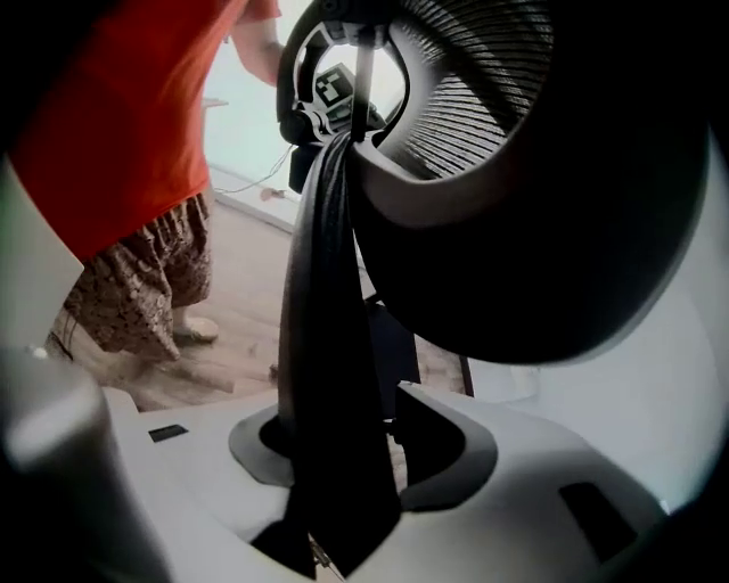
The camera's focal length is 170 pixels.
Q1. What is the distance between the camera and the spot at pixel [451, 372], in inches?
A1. 66.9 in or so.

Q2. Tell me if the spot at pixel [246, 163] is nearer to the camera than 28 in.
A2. no

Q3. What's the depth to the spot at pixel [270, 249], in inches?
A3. 45.5 in or so.

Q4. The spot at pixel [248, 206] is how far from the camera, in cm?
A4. I'd estimate 115.5 cm.

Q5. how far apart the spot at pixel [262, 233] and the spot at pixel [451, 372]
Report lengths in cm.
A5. I get 228.3 cm.

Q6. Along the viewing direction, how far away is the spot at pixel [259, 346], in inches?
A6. Its depth is about 31.7 in.

